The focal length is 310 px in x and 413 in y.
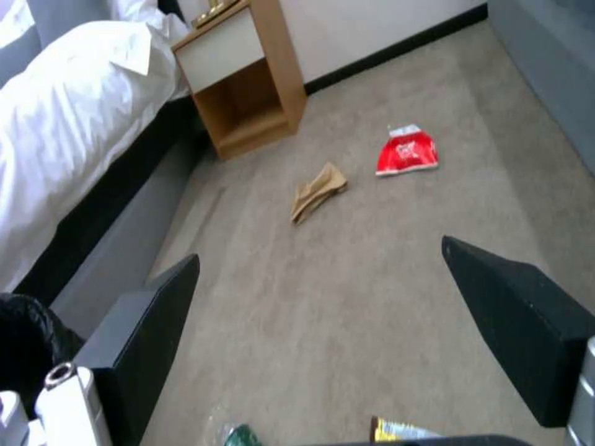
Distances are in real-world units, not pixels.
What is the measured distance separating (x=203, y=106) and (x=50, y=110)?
615 mm

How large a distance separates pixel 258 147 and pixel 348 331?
3.068 feet

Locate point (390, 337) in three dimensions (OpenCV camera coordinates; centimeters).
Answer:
(17.1, 16.4, 56.2)

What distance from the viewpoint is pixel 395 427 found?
46.3 cm

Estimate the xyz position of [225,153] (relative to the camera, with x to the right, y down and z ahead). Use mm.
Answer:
(-340, -235, 1457)

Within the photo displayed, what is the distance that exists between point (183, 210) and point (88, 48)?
54.0 centimetres

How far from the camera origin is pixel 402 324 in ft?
1.87

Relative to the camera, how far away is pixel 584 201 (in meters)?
0.57

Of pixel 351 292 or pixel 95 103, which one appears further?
pixel 95 103

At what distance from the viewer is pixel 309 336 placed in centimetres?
64.1

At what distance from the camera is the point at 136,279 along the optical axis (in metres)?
1.04

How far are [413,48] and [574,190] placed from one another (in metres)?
0.93

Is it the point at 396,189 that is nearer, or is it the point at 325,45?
the point at 396,189

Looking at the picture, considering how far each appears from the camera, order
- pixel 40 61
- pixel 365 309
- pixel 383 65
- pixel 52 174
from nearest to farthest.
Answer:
pixel 365 309 < pixel 52 174 < pixel 40 61 < pixel 383 65

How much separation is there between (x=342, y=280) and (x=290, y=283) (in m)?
0.14

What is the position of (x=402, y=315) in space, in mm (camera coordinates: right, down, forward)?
(200, 137, 581)

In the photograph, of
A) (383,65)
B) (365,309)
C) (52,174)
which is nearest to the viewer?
(365,309)

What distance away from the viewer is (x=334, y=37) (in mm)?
1405

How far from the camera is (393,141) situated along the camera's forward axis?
0.86 metres

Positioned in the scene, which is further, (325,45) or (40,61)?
(325,45)

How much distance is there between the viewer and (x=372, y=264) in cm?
69.1

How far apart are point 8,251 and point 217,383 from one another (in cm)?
53.1

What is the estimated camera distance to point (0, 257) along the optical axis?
679 mm
